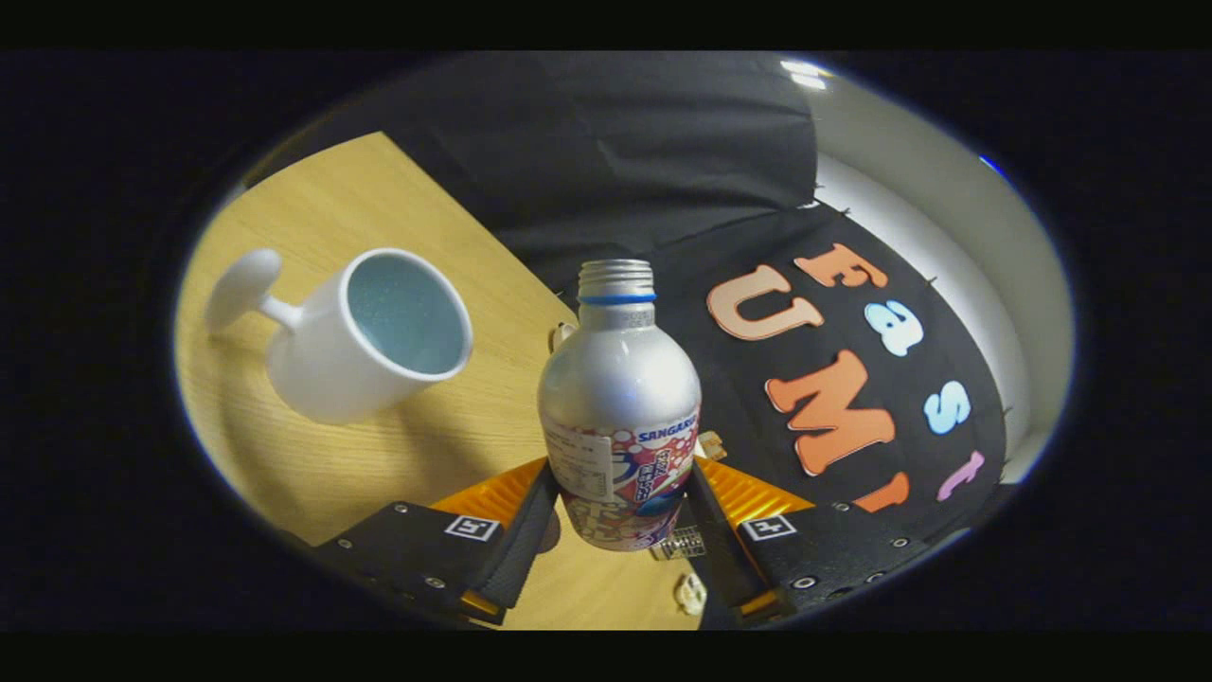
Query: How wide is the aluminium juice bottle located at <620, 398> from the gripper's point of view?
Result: 6.0 centimetres
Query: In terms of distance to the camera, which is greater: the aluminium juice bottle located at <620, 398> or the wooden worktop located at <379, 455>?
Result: the wooden worktop
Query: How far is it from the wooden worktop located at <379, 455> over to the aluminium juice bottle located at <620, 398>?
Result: 14.2 centimetres
